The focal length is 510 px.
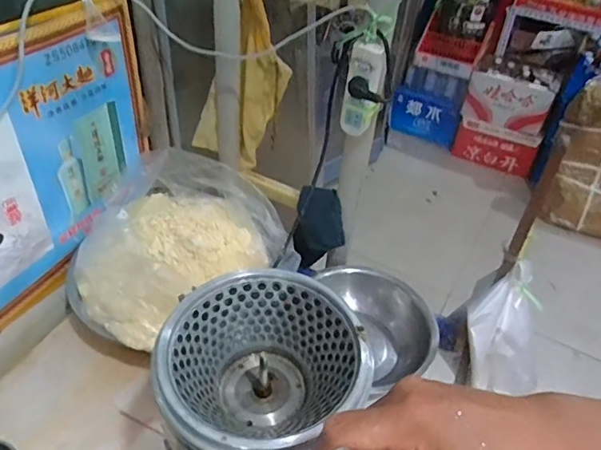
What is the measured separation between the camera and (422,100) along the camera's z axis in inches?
101.15

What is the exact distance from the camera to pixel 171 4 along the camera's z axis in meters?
1.010

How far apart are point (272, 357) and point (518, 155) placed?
2.127 metres

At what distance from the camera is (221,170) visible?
112.5cm

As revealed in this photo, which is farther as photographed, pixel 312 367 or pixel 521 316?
pixel 521 316

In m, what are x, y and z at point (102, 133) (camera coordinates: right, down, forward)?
(-0.413, -0.191, 1.060)

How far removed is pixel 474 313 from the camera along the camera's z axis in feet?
3.183

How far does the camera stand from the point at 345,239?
1.155 m

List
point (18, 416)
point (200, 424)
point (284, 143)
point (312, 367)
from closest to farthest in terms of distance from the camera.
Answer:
1. point (200, 424)
2. point (312, 367)
3. point (18, 416)
4. point (284, 143)

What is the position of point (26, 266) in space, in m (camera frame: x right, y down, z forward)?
(-0.536, 0.082, 0.994)

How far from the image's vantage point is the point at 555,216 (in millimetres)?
2235

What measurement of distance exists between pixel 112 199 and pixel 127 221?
0.404 ft

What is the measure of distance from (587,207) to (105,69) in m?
2.031

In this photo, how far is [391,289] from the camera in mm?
1077

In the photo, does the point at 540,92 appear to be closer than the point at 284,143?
No

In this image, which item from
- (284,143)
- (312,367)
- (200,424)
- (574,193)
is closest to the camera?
(200,424)

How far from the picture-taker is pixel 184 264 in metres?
0.977

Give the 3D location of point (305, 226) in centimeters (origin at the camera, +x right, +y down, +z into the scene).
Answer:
(1.2, 0.4, 113.0)

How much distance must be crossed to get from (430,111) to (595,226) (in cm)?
93.4

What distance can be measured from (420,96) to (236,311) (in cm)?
218.1

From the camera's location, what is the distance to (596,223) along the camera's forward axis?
2.211 meters

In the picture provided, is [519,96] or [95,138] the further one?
[519,96]

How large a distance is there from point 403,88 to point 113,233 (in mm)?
1986
